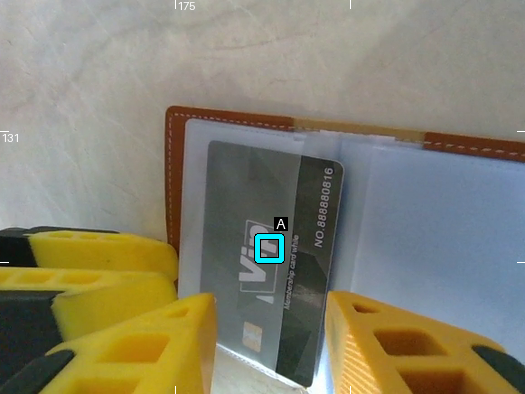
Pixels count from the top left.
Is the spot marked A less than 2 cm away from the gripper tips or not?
No
